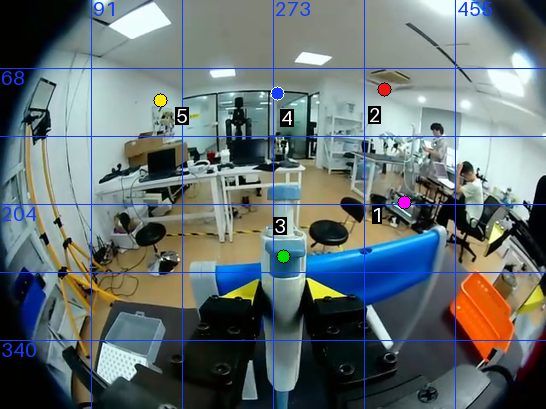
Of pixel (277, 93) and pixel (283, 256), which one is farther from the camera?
Pixel (277, 93)

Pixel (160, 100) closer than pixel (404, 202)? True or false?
False

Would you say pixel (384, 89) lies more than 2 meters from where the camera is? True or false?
True

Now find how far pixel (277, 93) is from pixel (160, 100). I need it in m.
3.4 meters

